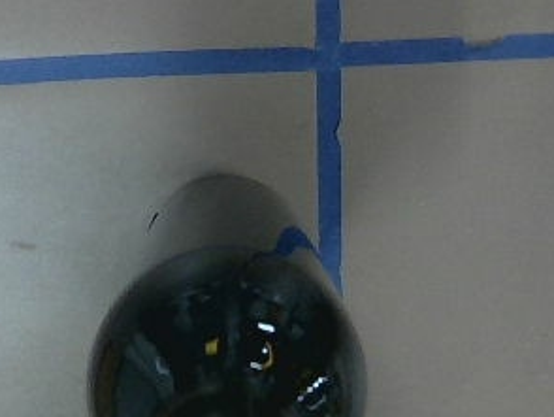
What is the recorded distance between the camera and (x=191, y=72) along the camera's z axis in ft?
1.161

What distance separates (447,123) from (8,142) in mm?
181

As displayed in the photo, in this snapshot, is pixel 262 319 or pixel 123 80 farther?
pixel 123 80

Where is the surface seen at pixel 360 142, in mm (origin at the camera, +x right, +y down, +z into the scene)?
(34, -27, 364)

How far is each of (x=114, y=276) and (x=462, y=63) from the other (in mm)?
169

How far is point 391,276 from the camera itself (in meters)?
0.376

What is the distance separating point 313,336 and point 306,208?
16.2 cm

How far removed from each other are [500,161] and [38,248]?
197mm

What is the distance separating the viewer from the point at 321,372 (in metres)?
0.206

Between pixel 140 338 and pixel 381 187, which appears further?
pixel 381 187

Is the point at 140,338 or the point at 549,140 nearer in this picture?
the point at 140,338

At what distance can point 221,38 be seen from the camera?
35.2cm

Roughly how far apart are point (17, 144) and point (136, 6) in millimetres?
75

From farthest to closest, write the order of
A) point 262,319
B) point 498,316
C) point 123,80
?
point 498,316 > point 123,80 > point 262,319

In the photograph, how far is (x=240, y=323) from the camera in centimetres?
20.1

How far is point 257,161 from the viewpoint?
1.188ft

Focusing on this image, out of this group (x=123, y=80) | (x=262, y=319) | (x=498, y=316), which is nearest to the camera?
(x=262, y=319)

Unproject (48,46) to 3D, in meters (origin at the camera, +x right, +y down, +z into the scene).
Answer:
(-0.093, -0.066, 0.348)

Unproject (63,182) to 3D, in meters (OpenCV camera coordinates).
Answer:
(-0.089, -0.011, 0.359)

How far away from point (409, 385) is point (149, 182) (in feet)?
0.473

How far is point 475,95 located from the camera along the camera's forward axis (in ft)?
1.192

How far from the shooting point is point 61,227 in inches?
14.28

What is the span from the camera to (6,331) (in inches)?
14.57
